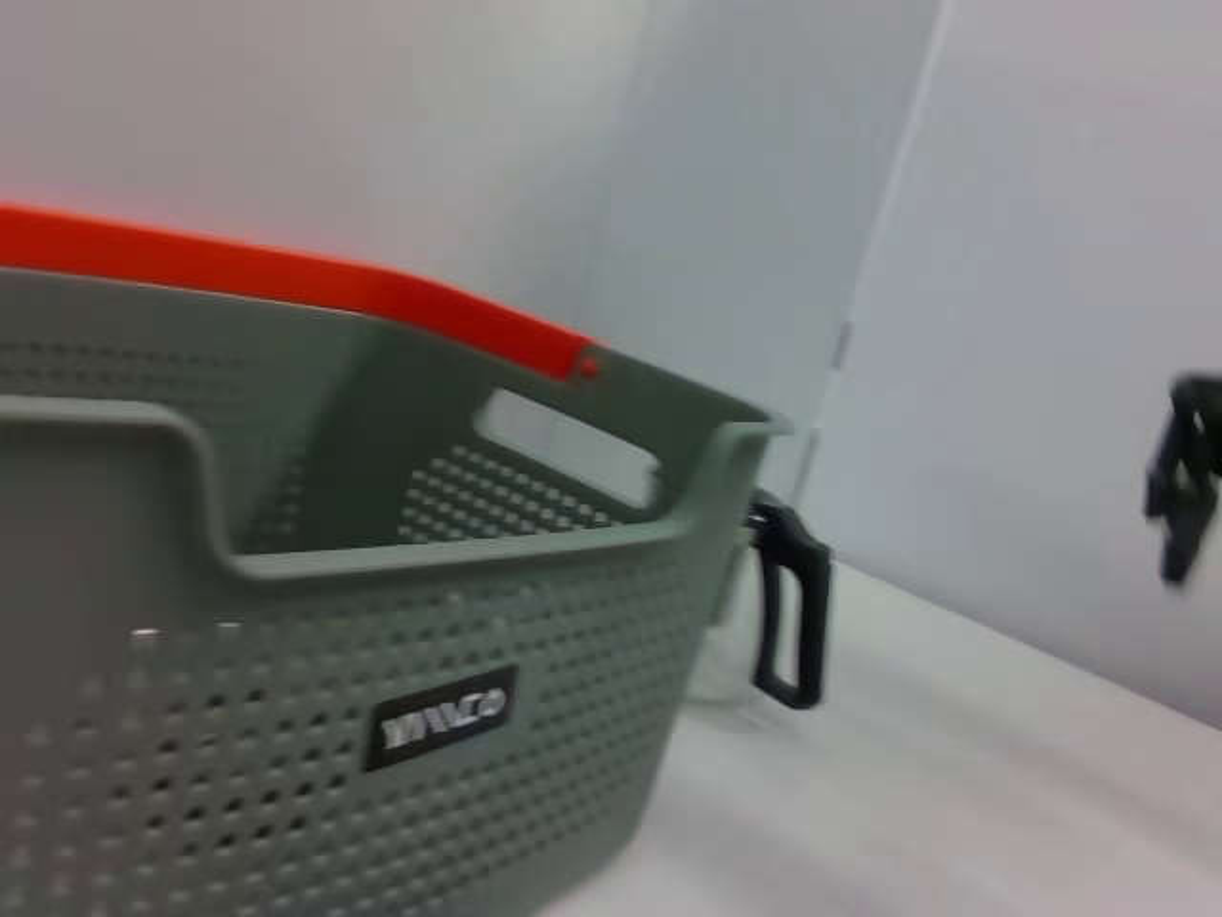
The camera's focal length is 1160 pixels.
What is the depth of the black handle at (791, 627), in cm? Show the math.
Physical size ~ 11.1 cm
Edges: (788, 506), (793, 706)
Apparent size = sqrt((793 - 788)**2 + (706 - 506)**2) = 200 px
Distance = focal length * physical size / apparent size = 1160 * 11.1 / 200 = 64.4 cm
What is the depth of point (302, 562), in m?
0.280
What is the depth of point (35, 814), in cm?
25.8
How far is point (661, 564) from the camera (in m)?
0.414
